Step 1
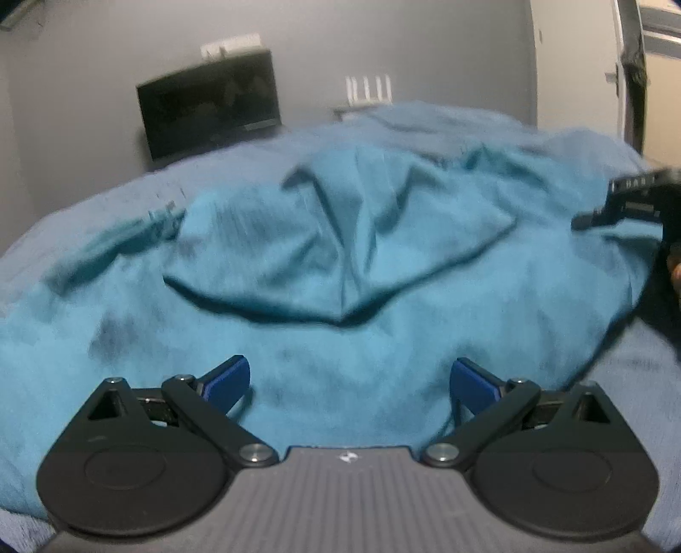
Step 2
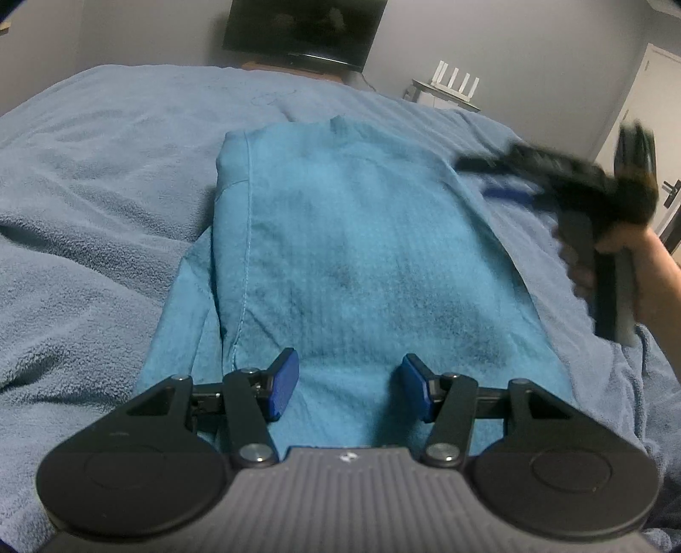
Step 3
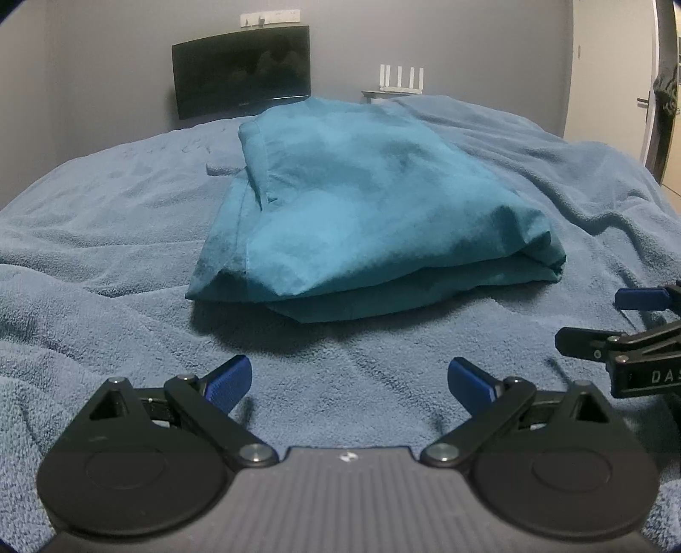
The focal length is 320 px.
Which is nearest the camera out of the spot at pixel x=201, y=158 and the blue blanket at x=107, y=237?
The closer one is the blue blanket at x=107, y=237.

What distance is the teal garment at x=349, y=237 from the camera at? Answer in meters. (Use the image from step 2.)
Estimated at 0.18 metres.

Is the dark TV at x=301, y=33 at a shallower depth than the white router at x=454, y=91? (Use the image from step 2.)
Yes.

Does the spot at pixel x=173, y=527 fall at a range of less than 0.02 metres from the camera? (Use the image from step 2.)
No.

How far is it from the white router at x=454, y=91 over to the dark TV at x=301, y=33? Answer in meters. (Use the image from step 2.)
It comes to 1.06 metres.

